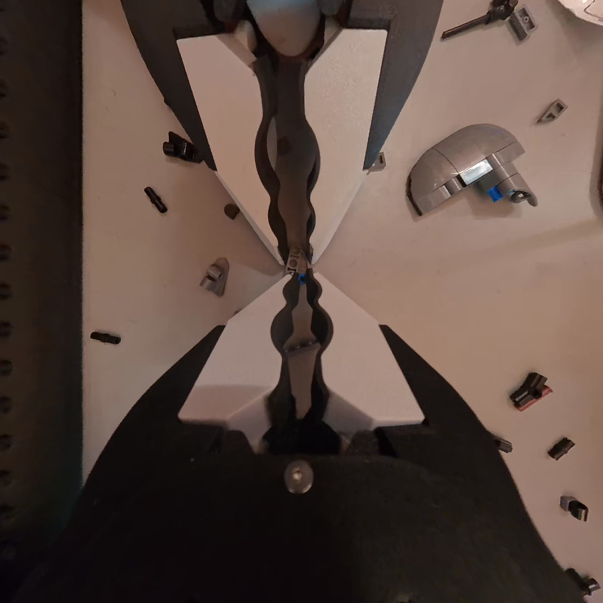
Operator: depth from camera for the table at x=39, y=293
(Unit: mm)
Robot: ~146 mm
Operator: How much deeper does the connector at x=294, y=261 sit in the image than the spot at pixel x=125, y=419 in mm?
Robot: ~95 mm
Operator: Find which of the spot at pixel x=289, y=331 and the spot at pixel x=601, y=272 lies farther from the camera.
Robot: the spot at pixel x=601, y=272
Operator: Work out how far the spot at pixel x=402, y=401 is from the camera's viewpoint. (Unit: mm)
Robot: ~68 mm
